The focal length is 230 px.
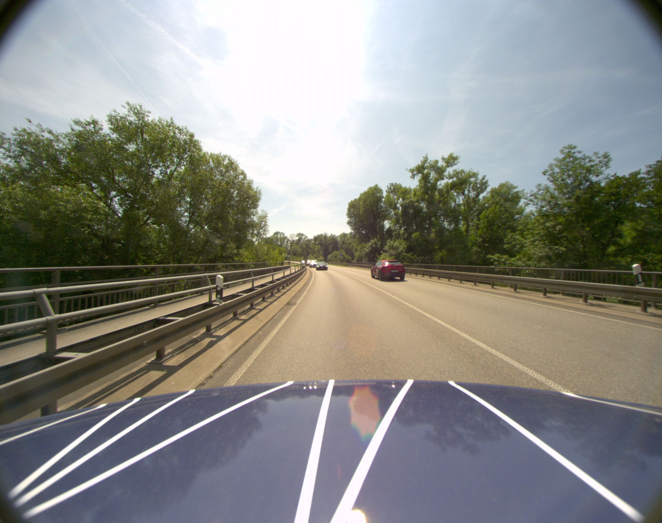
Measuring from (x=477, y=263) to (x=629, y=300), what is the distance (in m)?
62.3

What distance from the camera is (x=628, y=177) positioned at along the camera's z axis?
2190 cm

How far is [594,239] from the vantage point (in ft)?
74.2

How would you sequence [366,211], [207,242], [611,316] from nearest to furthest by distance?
[611,316] → [207,242] → [366,211]

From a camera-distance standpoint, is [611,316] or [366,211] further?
[366,211]

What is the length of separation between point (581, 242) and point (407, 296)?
21.0 meters

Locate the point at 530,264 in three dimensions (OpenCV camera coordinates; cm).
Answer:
(1813, 8, 2124)

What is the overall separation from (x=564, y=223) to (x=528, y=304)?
18.3 m

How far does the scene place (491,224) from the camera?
184 ft

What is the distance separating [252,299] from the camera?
6339 mm

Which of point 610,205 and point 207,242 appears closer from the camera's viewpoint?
point 207,242

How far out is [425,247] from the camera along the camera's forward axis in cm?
5493

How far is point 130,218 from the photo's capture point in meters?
17.3

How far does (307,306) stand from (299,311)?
764mm

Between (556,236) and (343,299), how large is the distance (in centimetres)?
2194

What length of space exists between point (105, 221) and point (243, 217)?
1047cm

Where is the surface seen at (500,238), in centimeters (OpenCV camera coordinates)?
(4114, -618, 5698)

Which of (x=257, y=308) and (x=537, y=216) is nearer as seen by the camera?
(x=257, y=308)

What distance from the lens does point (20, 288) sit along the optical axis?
14.8 meters

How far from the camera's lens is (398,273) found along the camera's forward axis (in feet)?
47.9

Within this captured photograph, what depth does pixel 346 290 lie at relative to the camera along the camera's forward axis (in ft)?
43.9

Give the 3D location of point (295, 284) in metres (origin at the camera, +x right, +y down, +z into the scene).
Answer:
(-2.52, 1.39, 16.00)

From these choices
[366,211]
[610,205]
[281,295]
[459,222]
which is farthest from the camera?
[366,211]
